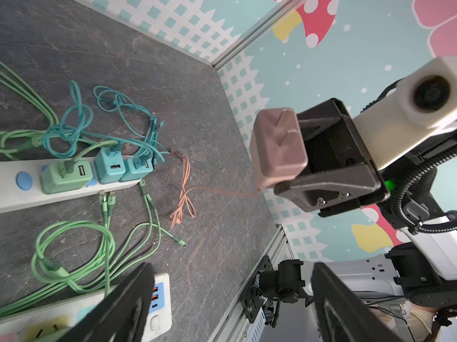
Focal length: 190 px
If y coordinates were measured upward from the bottom edge of the photo, which of the plug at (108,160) or the power strip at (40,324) would have the smaller y? Answer: The power strip.
Would tapping the power strip from the left move it closer to the middle of the image? Answer: Yes.
Suppose a sheet of paper hides the photo's left half. Would most of the plug be hidden? Answer: Yes.
Trimming the image upward from its lower edge, which of the power strip or the plug is the last to be trimmed off? Answer: The plug.
A person stands in front of the camera, facing it. Which of their hands, right or left, is nearer to the power strip? Answer: Right.
Pulling the plug to centre it in the picture: is the trailing edge its right or left side? Answer: Left.
